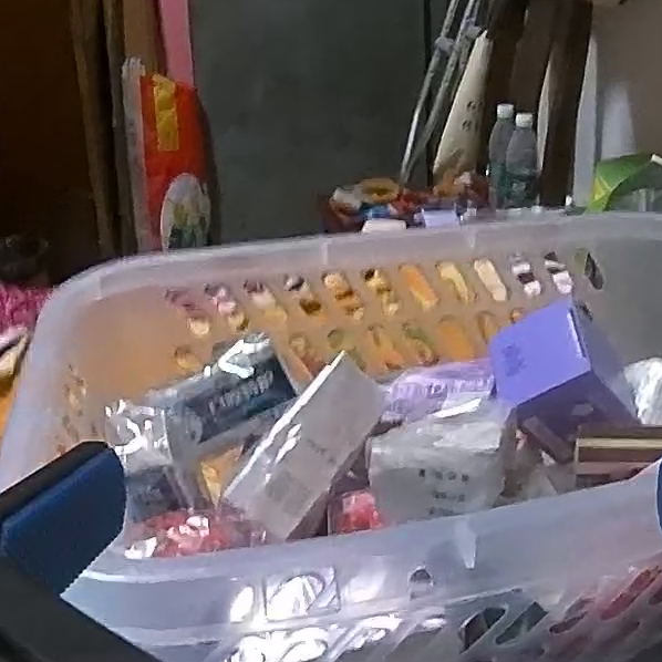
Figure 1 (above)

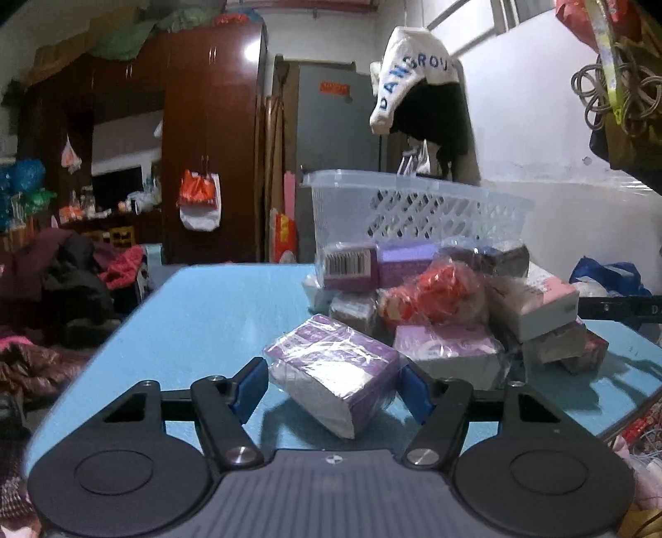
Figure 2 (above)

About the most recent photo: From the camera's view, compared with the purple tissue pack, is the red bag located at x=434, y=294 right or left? Right.
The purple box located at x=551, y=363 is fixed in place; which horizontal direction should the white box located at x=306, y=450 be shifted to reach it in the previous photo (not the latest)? Right.
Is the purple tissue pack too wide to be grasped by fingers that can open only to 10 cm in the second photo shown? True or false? False.
